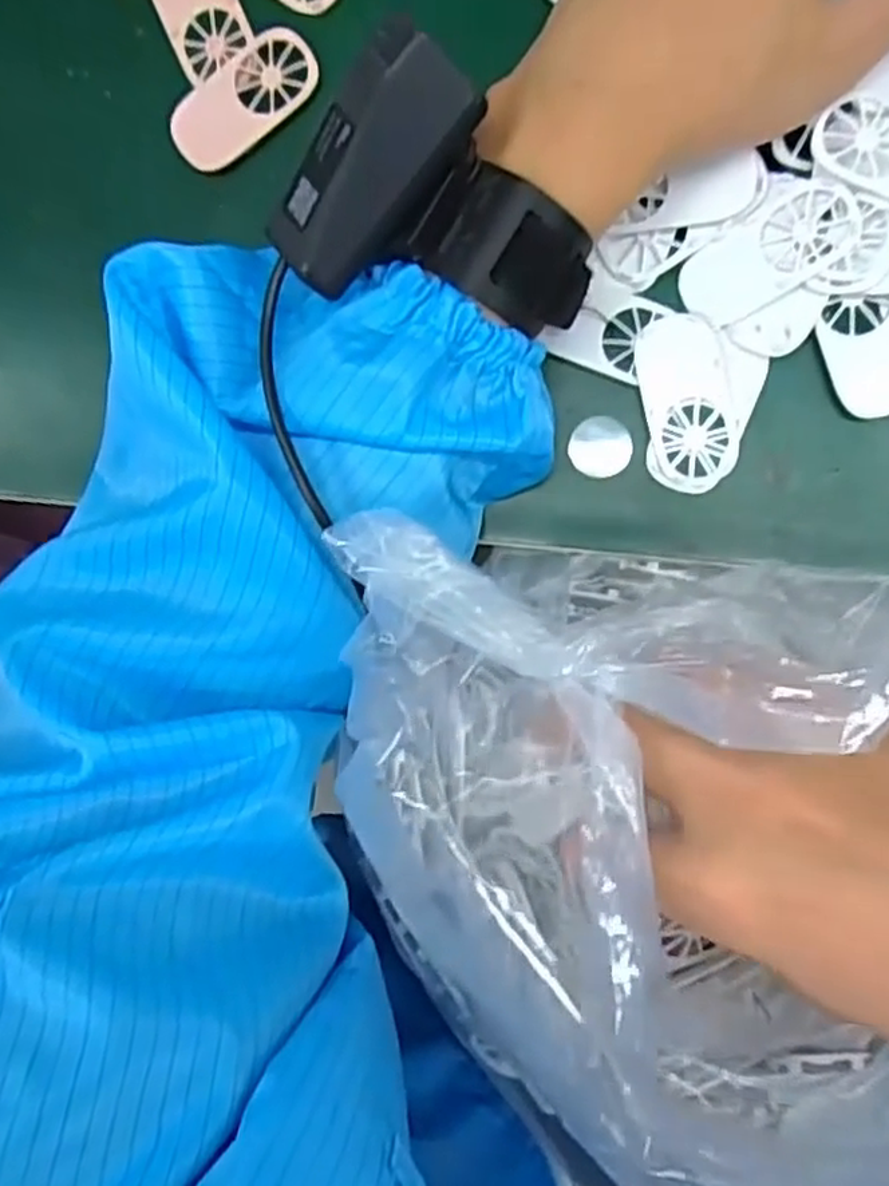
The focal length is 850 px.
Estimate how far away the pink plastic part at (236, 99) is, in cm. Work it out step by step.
Edge pixels: (181, 154), (309, 46)
Physical size ≈ 6.1 cm
Size in the image = √((309 − 181)² + (154 − 46)²) = 167 px
Distance = focal length × physical size / size in the image = 850 × 6.1 / 167 = 31.0 cm
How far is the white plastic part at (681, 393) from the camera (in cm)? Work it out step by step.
Edge pixels: (673, 314), (699, 495)
Physical size ≈ 6.4 cm
Size in the image = √((699 − 673)² + (495 − 314)²) = 183 px
Distance = focal length × physical size / size in the image = 850 × 6.4 / 183 = 29.7 cm
